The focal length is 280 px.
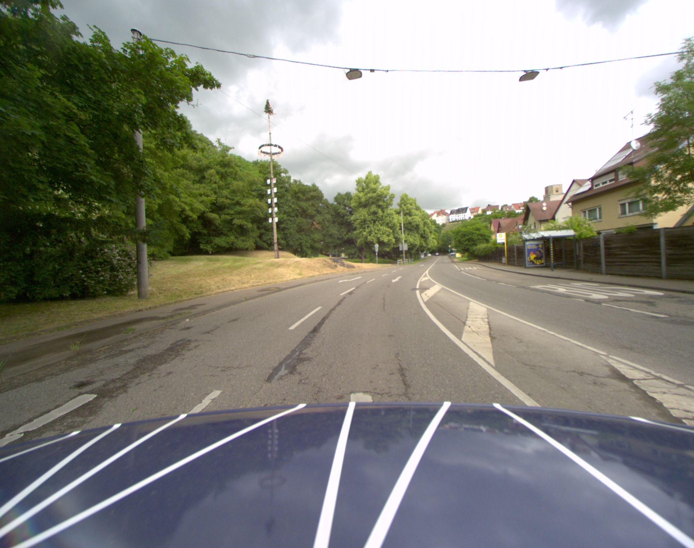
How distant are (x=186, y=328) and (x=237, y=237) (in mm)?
36050

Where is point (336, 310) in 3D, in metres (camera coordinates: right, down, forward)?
(-0.34, 1.18, 9.37)

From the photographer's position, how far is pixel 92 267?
10.3m

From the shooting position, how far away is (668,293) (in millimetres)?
9066

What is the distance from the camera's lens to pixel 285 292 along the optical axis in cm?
1432

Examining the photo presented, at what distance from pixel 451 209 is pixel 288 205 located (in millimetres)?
26693

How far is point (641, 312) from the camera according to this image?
290 inches

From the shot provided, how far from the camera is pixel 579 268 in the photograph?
58.0 feet

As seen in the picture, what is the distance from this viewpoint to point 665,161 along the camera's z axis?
10.6 meters

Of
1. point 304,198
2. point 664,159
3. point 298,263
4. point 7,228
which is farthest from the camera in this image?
point 304,198

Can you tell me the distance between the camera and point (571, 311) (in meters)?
7.90

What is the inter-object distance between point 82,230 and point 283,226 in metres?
39.1

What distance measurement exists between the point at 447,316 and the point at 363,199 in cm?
3855

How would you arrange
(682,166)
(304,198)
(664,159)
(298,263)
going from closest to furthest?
1. (682,166)
2. (664,159)
3. (298,263)
4. (304,198)

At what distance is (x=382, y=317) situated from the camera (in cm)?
788

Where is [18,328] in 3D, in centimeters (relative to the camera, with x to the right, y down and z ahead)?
(-796, 132, 706)

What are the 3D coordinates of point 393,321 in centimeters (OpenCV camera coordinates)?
(124, 123, 743)

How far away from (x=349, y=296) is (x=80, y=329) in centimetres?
869

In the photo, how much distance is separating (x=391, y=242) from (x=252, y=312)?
3637cm

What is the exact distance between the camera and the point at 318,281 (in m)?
19.2

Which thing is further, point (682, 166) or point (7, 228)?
point (682, 166)

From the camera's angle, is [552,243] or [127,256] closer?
[127,256]
